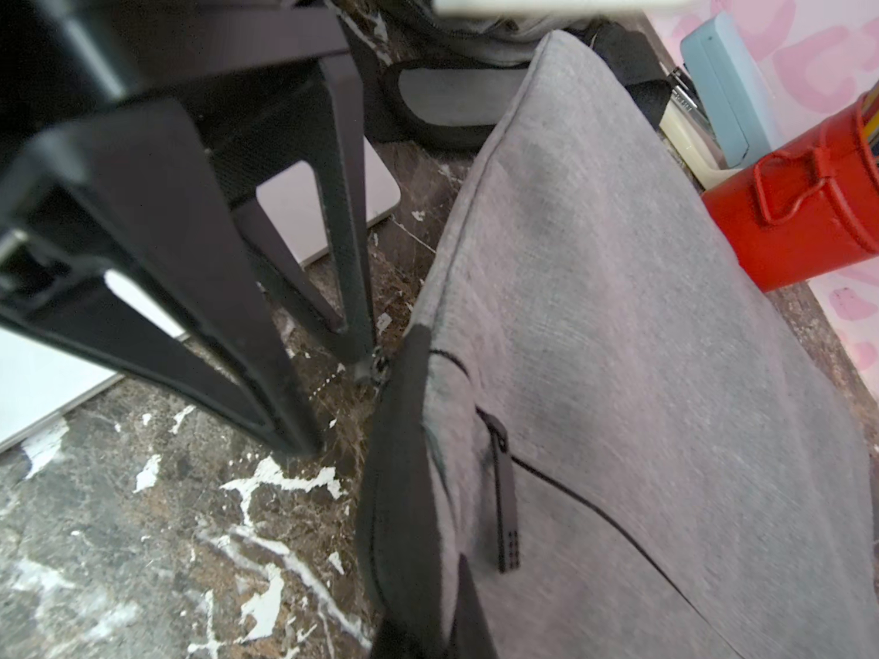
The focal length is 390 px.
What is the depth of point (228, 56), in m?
0.07
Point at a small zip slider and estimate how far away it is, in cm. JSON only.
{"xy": [513, 521], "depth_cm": 11.1}
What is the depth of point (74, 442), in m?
0.16
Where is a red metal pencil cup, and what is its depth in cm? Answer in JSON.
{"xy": [806, 213], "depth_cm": 25.2}
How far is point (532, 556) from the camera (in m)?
0.13
